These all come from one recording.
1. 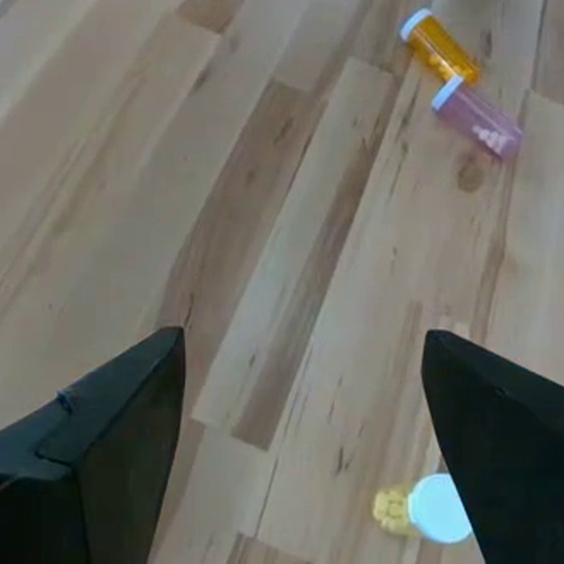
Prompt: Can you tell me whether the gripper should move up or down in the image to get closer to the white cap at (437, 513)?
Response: down

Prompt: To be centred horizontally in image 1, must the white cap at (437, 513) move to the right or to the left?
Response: left

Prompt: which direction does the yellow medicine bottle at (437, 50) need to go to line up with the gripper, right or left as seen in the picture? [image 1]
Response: left

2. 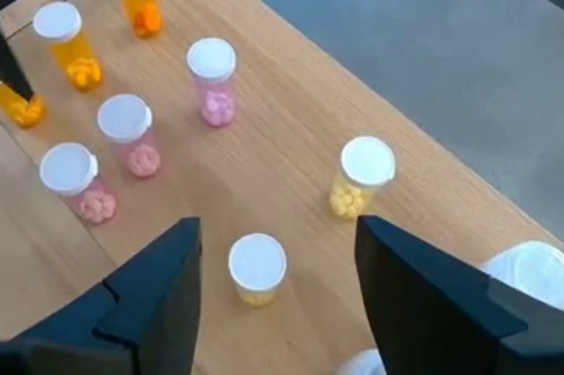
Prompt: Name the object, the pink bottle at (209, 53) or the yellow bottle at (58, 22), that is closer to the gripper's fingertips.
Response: the pink bottle

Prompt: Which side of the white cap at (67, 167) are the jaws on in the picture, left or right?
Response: right

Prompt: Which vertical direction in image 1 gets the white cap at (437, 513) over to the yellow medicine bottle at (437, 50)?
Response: up

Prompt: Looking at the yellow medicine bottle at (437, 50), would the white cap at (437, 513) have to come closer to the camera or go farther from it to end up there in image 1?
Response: farther

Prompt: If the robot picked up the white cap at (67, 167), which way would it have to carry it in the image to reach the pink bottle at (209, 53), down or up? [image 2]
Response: up

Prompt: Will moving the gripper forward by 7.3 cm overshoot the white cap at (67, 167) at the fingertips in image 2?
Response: no

